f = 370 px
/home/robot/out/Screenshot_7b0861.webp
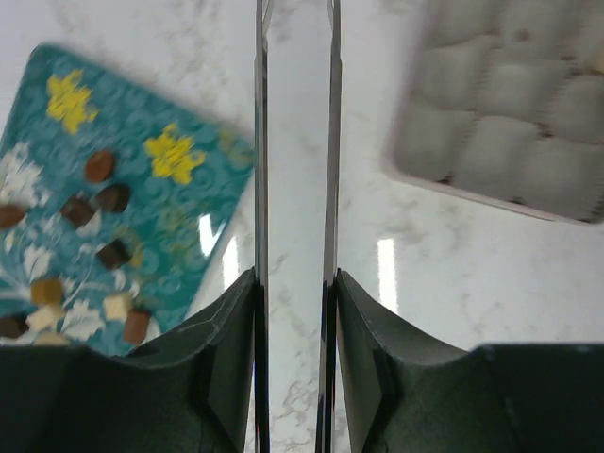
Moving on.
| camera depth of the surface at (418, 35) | 13.3 in. |
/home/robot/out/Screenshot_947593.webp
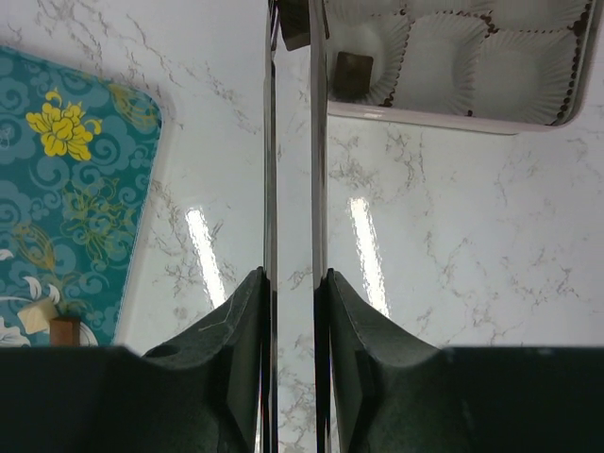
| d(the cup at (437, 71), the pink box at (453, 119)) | 2.5 in. |
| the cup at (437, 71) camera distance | 11.2 in. |
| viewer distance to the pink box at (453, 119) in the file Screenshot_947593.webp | 9.6 in. |
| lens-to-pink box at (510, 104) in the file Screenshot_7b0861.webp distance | 12.2 in. |
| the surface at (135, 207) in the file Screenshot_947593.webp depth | 12.6 in. |
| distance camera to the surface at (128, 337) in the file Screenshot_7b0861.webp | 15.4 in. |
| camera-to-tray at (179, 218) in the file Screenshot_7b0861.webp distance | 15.2 in. |
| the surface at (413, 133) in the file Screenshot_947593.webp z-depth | 11.9 in. |
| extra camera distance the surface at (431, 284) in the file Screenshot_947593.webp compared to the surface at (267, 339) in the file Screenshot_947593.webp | 7.5 in. |
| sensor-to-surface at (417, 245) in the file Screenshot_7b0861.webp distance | 14.2 in. |
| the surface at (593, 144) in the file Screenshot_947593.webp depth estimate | 11.7 in. |
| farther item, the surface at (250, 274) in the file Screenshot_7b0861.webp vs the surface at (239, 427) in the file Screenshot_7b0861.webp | The surface at (250, 274) in the file Screenshot_7b0861.webp. |
